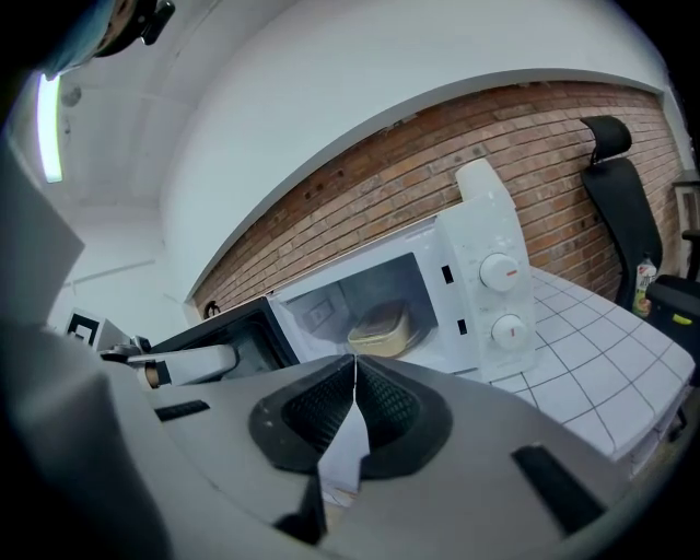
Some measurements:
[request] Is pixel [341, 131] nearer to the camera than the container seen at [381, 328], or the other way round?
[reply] Measured from the camera, the closer of the container seen at [381, 328] and pixel [341, 131] is the container seen at [381, 328].
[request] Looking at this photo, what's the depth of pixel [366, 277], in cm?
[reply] Looking through the camera, pixel [366, 277] is about 52.7 cm away.
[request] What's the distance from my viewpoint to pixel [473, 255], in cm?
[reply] In camera coordinates, pixel [473, 255] has a depth of 15.1 cm.
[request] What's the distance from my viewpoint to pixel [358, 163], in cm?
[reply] The distance between the lens and pixel [358, 163] is 62.0 cm.
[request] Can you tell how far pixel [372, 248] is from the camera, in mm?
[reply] The camera is separated from pixel [372, 248] by 224 mm.
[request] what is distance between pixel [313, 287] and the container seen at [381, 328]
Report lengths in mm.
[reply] Pixel [313, 287] and the container seen at [381, 328] sit about 147 mm from each other.
